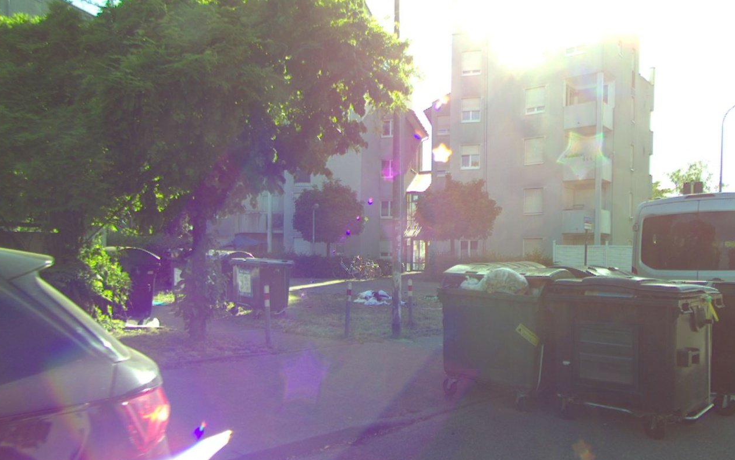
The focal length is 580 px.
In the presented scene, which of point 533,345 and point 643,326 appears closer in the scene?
point 643,326

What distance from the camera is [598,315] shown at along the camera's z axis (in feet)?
18.0

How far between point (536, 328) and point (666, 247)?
4.62 m

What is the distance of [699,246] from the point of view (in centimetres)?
901

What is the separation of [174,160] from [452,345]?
408 centimetres

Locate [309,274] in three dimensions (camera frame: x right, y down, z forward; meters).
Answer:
(-2.98, 2.19, 29.24)

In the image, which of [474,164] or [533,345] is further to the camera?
[474,164]

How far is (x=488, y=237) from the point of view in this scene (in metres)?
34.7

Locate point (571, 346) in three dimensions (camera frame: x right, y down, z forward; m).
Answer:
(1.93, 1.08, 5.65)

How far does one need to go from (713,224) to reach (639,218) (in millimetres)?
1015

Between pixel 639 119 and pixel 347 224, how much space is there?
1856cm

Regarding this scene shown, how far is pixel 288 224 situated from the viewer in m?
36.1

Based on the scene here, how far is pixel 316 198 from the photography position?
101 feet

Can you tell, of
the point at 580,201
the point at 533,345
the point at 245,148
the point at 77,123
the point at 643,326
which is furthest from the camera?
the point at 580,201

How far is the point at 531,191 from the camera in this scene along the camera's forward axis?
33.3 m

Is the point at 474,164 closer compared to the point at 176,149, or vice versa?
the point at 176,149

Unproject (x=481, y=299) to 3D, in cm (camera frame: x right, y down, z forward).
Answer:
(121, 72, 626)

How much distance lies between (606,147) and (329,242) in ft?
52.2

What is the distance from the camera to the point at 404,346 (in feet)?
29.6

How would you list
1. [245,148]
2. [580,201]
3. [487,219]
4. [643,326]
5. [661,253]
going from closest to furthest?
[643,326] → [245,148] → [661,253] → [487,219] → [580,201]

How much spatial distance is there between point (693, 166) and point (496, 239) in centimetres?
5020

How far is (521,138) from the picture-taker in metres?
33.8

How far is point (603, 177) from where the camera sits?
30981 mm
